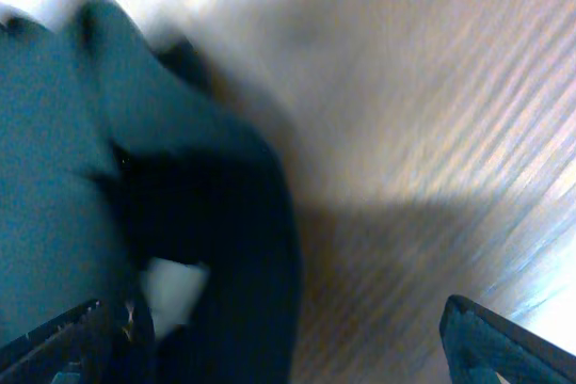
how far r the fingers from the garment seen at (37, 92)
Use cm.
10.9
